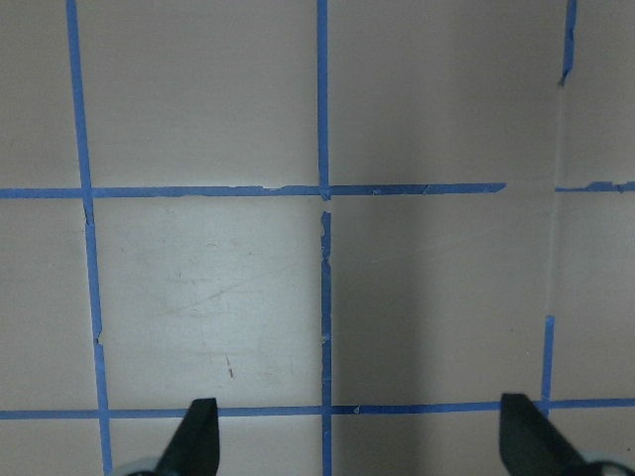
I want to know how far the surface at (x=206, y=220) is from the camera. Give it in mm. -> 469 mm
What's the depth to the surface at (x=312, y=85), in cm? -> 45.2 cm
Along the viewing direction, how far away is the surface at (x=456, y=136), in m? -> 0.463 m
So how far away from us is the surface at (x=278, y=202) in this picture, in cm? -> 46.8 cm
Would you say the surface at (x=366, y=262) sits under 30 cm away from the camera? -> nope
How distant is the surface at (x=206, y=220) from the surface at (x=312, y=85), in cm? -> 17.1 cm
